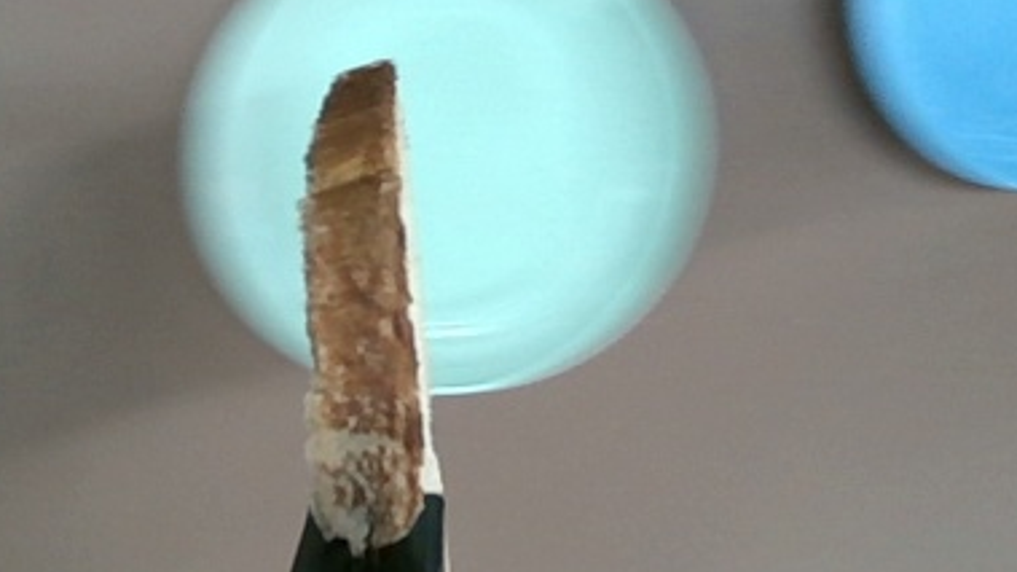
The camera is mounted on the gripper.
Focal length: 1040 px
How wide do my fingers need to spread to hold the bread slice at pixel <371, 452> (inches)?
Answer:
0.7in
